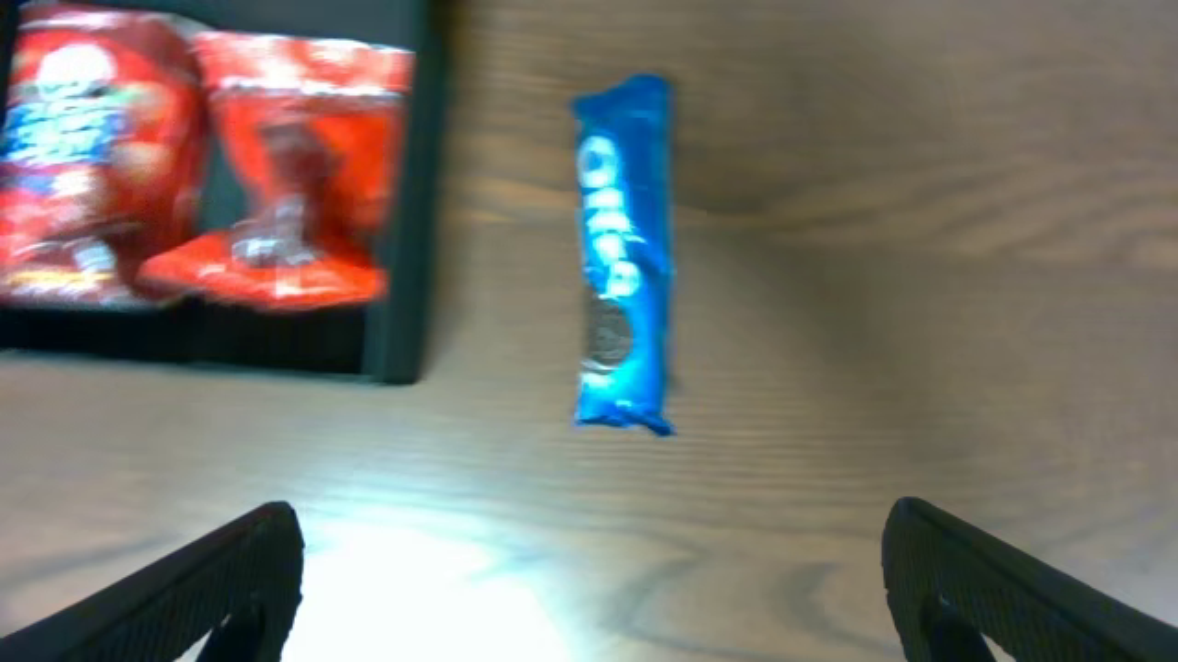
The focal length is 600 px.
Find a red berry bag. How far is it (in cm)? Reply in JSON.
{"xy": [304, 92], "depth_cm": 29.5}
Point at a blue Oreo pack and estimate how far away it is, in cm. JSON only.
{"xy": [623, 116], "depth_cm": 30.2}
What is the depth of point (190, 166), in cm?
31.2
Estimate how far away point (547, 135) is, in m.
0.341
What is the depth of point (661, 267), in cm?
30.3
